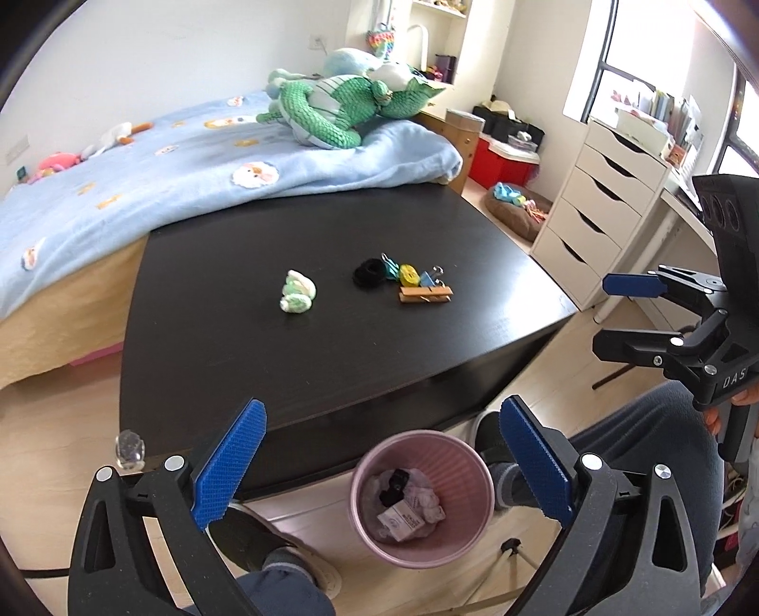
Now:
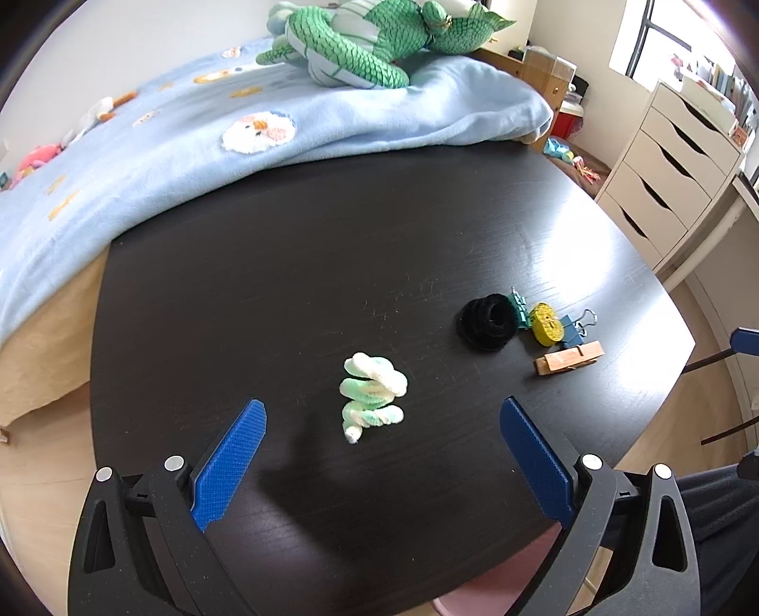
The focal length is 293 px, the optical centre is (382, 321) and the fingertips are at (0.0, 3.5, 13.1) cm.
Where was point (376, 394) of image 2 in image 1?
[297, 287]
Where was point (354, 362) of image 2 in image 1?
[288, 272]
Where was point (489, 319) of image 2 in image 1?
[367, 269]
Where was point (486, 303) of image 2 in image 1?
[367, 262]
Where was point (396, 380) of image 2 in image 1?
[307, 282]
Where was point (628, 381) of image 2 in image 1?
[479, 315]
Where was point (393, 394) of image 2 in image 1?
[305, 289]
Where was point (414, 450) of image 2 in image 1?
[316, 326]
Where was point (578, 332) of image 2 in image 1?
[430, 280]
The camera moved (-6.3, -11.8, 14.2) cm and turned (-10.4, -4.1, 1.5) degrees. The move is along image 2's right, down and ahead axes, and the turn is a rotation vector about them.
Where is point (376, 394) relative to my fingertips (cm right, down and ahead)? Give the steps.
In image 1: (297, 287)
Lens distortion: small
Corrected for the turn = (297, 287) rotated by (10.4, 4.1, -1.5) degrees = (315, 235)
Shift in y = 235 - 394 = -159 px
Pixels from centre = 235 - 321 = -86 px
Depth = (focal length × move down - pixels from centre × move ahead) / shift = (293 × (-11.8) - (-86) × 14.2) / (-159) = (-3457.4 - (-1221.2)) / (-159) = -2236.2 / (-159) = 14.1 cm
Right of the camera = (x - centre x) × depth / focal length = (376 - 382) × 14.1 / 293 = -0.3 cm
Down from the camera = (y - centre y) × depth / focal length = (394 - 321) × 14.1 / 293 = 3.5 cm
From the fingertips = (right, down, depth) - fingertips = (-0.3, 3.5, 14.1) - (0.0, 3.5, 13.1) = (-0.3, 0.0, 1.0) cm
Between the fingers? maybe
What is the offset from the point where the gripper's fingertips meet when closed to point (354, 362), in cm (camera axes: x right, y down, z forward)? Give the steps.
In image 1: (288, 272)
Lens distortion: small
Corrected for the turn = (288, 272) rotated by (10.4, 4.1, -1.5) degrees = (305, 219)
Shift in y = 219 - 362 = -143 px
Pixels from centre = 219 - 321 = -102 px
Depth = (focal length × move down - pixels from centre × move ahead) / shift = (293 × (-11.8) - (-102) × 14.2) / (-143) = (-3457.4 - (-1448.4)) / (-143) = -2009 / (-143) = 14.0 cm
Right of the camera = (x - centre x) × depth / focal length = (354 - 382) × 14.0 / 293 = -1.3 cm
Down from the camera = (y - centre y) × depth / focal length = (362 - 321) × 14.0 / 293 = 2.0 cm
From the fingertips = (right, down, depth) - fingertips = (-1.3, 2.0, 14.0) - (0.0, 3.5, 13.1) = (-1.3, -1.5, 0.9) cm
Between the fingers? maybe
